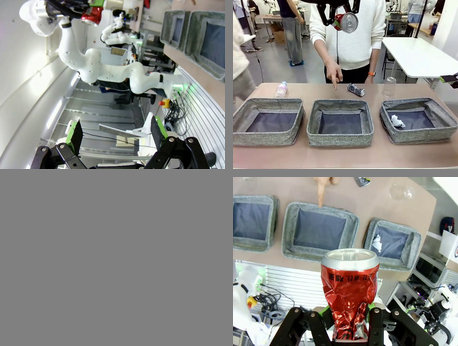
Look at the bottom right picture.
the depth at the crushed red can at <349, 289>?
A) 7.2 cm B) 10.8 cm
B) 10.8 cm
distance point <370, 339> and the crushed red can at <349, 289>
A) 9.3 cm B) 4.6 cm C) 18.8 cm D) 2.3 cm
B) 4.6 cm
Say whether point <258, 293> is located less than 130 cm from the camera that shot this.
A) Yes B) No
A) Yes
